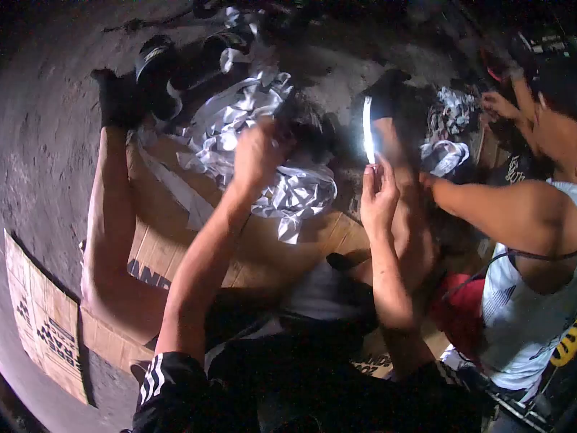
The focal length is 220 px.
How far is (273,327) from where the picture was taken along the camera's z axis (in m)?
0.443

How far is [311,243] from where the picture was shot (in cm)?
57.8

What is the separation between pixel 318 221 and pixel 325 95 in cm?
36.3

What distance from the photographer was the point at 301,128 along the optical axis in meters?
0.555

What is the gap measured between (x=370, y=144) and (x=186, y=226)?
1.492ft

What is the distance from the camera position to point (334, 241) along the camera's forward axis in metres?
0.598

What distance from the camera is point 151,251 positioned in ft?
1.618

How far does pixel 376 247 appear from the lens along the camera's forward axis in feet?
1.289

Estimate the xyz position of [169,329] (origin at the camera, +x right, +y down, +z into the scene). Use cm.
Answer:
(-16.8, 16.0, 25.3)

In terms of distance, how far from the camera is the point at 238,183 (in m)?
0.344

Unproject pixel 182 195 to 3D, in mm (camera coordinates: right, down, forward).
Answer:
(-255, -51, 492)

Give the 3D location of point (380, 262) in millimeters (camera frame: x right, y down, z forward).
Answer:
(174, 86, 388)

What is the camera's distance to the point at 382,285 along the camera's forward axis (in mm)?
382

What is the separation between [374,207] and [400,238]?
0.555 ft

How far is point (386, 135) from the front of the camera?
534mm
